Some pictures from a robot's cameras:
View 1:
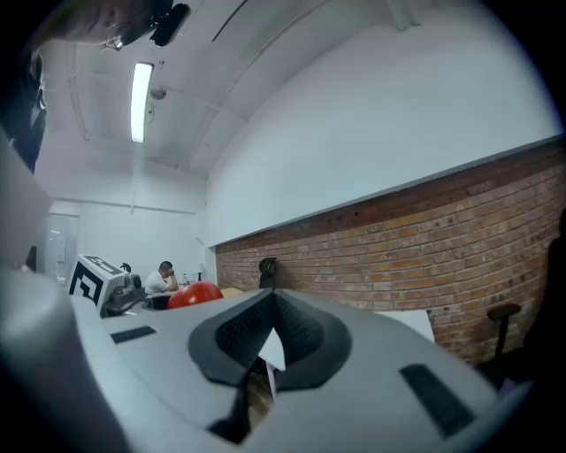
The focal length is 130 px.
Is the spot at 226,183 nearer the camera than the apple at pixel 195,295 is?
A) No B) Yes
A

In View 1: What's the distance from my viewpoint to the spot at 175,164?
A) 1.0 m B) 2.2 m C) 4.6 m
B

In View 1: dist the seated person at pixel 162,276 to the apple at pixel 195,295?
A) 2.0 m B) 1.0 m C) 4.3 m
A

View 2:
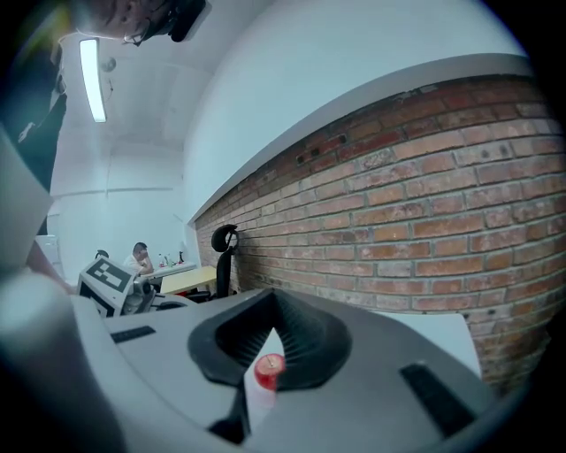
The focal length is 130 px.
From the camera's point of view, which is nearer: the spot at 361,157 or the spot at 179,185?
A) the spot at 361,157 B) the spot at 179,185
A

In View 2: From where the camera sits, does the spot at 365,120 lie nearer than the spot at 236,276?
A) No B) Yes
B

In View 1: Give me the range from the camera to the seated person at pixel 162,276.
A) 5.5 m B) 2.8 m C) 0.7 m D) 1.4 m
D

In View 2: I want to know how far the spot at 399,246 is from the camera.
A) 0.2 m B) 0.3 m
B

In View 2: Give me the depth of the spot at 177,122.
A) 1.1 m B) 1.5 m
B

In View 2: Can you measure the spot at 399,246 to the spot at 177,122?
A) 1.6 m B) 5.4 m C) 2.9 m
C

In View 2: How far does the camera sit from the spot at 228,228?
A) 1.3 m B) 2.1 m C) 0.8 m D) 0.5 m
C

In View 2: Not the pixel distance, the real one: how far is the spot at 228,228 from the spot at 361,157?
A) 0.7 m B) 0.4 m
A

